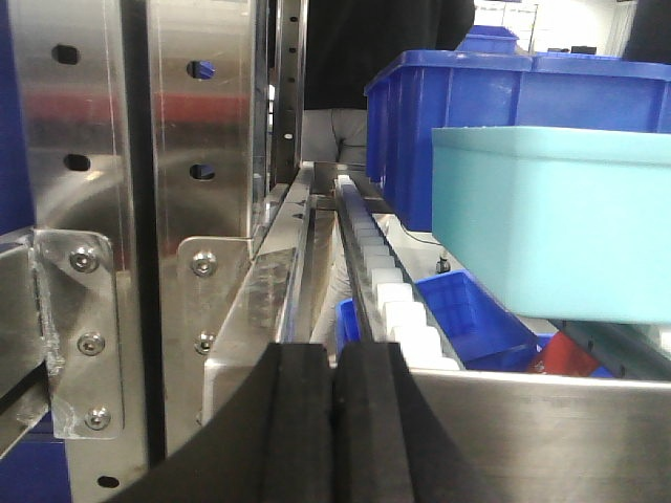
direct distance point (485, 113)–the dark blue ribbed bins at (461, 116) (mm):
25
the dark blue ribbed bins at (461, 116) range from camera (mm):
477
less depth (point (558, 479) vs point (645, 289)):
point (558, 479)
